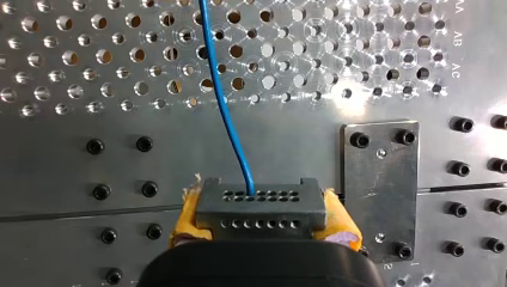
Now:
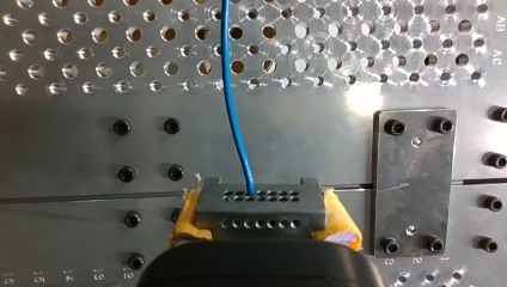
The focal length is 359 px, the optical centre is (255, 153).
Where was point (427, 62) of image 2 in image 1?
[390, 77]
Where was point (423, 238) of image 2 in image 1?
[392, 245]
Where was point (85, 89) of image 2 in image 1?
[58, 110]
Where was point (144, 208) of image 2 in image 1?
[119, 225]
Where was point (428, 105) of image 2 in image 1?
[392, 118]
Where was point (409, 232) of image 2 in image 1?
[378, 239]
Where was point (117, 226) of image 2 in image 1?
[93, 243]
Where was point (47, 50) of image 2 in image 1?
[18, 74]
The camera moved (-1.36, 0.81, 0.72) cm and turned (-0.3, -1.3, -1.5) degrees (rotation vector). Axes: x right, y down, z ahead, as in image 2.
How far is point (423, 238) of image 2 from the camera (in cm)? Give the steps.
In image 1: (392, 245)
Lens distortion: small
Corrected for the turn = (392, 245) rotated by (0.3, 1.3, 1.5) degrees = (399, 247)
Shift in x = 399 - 423 = -24 px
Pixels from centre = 399 - 255 = 144 px
Depth = (focal length * move right - pixels from centre * move ahead) / shift = (359 * (-1.36) - 144 * 0.72) / (-24) = (-488.24 - 103.68) / (-24) = -591.92 / (-24) = 24.7 cm
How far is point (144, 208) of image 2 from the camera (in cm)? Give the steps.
In image 1: (119, 225)
Lens distortion: small
Corrected for the turn = (119, 225) rotated by (0.3, 1.3, 1.5) degrees = (127, 219)
Shift in x = 127 - 144 = -17 px
Pixels from centre = 127 - 255 = -128 px
Depth = (focal length * move right - pixels from centre * move ahead) / shift = (359 * (-1.36) - (-128) * 0.72) / (-17) = (-488.24 - (-92.16)) / (-17) = -396.08 / (-17) = 23.3 cm
